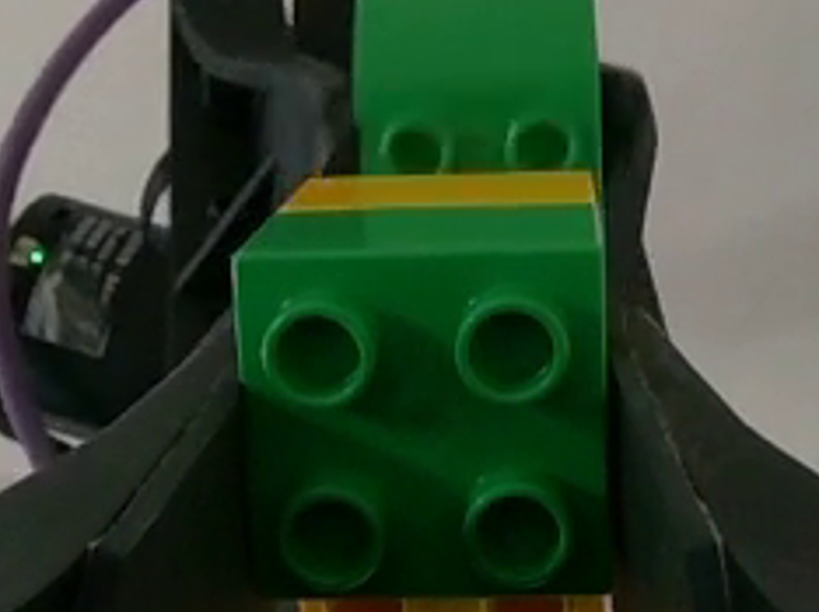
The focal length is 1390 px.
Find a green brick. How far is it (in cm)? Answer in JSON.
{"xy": [425, 347], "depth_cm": 11.7}
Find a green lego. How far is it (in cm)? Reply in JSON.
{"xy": [477, 57], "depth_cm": 16.9}
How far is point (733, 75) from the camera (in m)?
0.743
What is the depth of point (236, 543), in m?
0.112
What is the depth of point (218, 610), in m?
0.104
